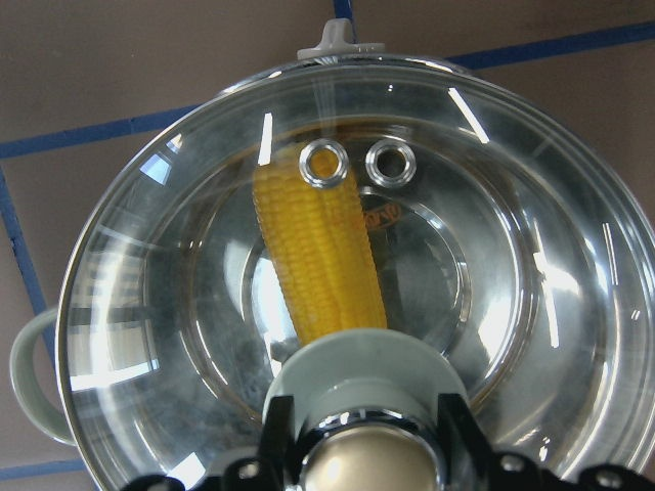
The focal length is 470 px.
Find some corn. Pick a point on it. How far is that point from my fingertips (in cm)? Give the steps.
Where the fingertips would meet: at (365, 420), depth ~ 16.0 cm
Corn: at (312, 227), depth ~ 21.4 cm
Ahead = object depth - fingertip depth = 21.4 - 16.0 = 5.4 cm
Right of the fingertips ~ -2.0 cm
Down from the fingertips ~ -6.7 cm
Straight-line distance = sqrt(ahead**2 + right**2 + down**2) = sqrt(5.4**2 + (-2.0)**2 + (-6.7)**2) = 8.8 cm
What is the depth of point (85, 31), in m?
0.284
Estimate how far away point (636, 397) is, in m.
0.194
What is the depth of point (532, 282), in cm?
25.9
